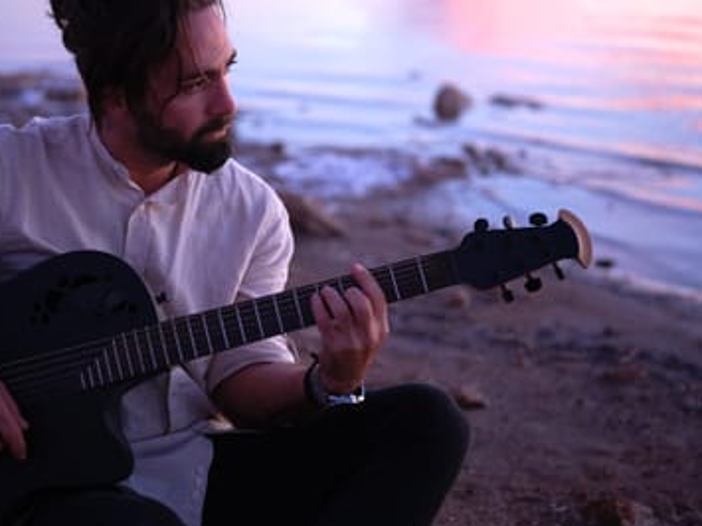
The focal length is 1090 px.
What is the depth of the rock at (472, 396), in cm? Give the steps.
Edge pixels: (453, 398), (486, 398)
Real size ≈ 13.6 cm
Size in pixels = 486 - 453 = 33 px
Depth = focal length × real size / size in pixels = 1090 × 13.6 / 33 = 449.2 cm
